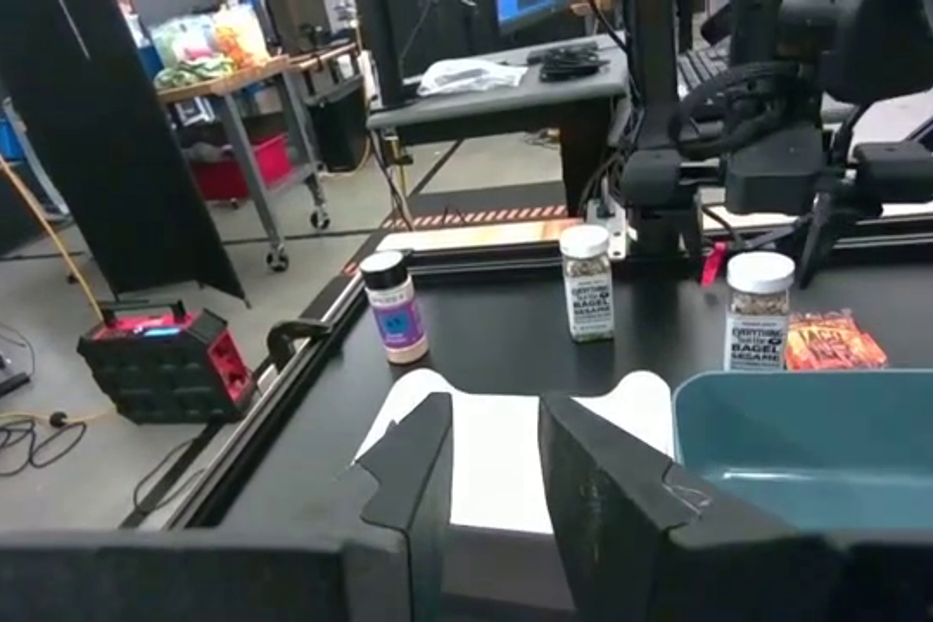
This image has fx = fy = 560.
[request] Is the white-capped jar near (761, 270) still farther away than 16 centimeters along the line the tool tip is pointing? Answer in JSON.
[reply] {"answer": true}
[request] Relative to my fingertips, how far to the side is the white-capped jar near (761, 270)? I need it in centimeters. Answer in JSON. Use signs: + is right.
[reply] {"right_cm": 22.4}
